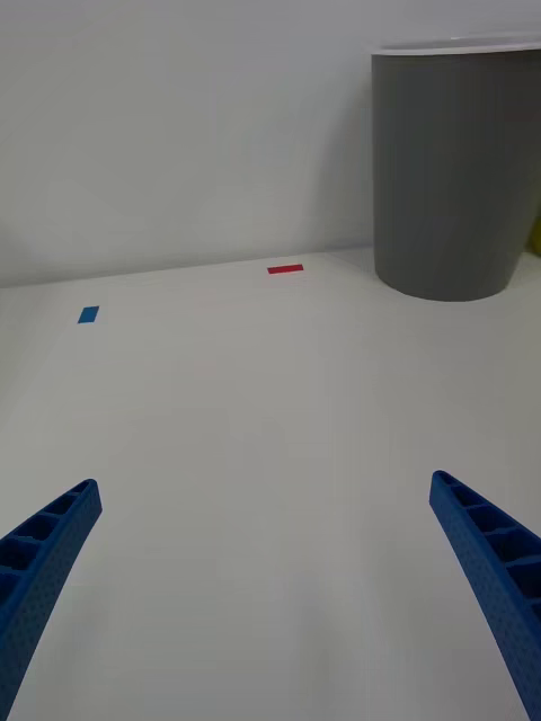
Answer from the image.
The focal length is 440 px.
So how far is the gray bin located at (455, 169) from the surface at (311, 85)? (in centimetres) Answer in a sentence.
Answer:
Between the gray bin located at (455, 169) and the surface at (311, 85), the distance is 20.6 centimetres.
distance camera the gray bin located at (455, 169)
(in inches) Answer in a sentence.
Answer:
From the lens, the gray bin located at (455, 169) is about 15.5 inches away.
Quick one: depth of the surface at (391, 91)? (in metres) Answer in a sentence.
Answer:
The distance between the lens and the surface at (391, 91) is 0.392 metres.
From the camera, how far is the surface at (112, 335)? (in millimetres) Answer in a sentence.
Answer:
The surface at (112, 335) is at a depth of 470 millimetres.
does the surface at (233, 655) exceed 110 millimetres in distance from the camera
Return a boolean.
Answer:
True
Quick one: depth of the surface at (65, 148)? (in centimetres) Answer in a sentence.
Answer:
The distance from the camera to the surface at (65, 148) is 49.9 centimetres.
